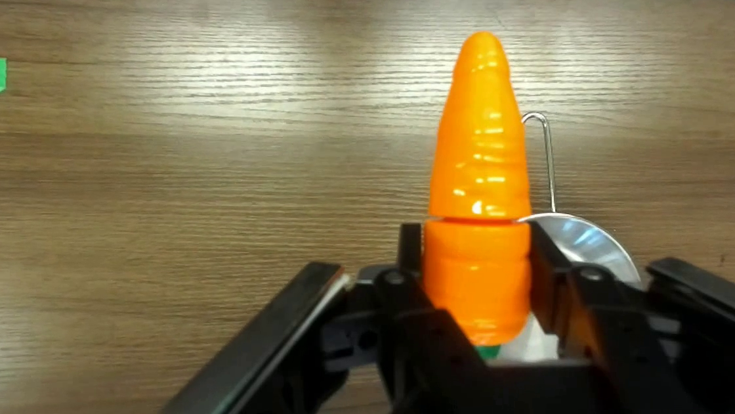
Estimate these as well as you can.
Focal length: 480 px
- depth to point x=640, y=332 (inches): 3.8
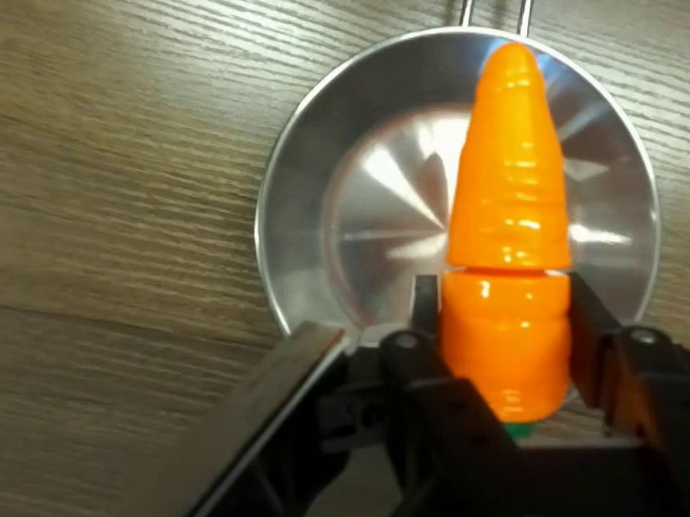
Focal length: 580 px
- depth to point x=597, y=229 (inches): 8.3
